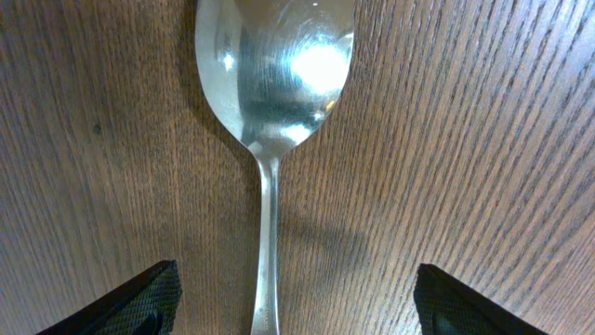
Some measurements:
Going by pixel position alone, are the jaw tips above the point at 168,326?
yes
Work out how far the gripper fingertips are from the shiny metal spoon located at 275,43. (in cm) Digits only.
6.9
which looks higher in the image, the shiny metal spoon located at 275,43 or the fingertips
the shiny metal spoon located at 275,43
